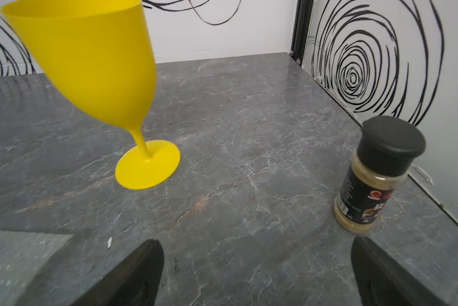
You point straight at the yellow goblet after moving 4.4 inches to the left and 3.3 inches up.
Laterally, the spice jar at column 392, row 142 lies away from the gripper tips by 3.6 inches to the right.
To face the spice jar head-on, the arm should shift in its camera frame up.
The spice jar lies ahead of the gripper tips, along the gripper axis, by 2.4 inches.
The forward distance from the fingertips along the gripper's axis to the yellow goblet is 3.1 inches.
